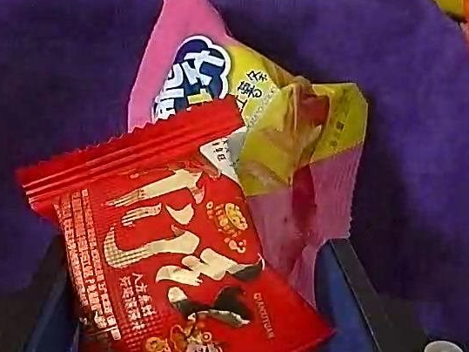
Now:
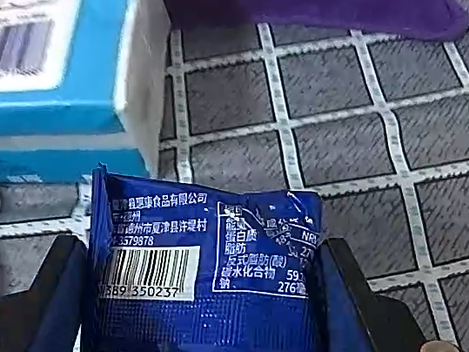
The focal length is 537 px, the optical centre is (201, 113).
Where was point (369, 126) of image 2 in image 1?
out of view
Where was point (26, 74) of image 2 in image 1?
out of view
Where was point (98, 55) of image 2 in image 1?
out of view
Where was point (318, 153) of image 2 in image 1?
out of view
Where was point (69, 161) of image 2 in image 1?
out of view
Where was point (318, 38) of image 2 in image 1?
out of view
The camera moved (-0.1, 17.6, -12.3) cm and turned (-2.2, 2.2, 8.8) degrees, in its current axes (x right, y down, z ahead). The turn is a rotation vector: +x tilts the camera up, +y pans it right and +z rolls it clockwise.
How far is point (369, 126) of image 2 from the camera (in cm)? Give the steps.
Same point in image 1: out of view, so can't triangulate
Depth ≈ 21.4 cm
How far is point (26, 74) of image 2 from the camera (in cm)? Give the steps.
Same point in image 1: out of view, so can't triangulate
Depth ≈ 18.3 cm
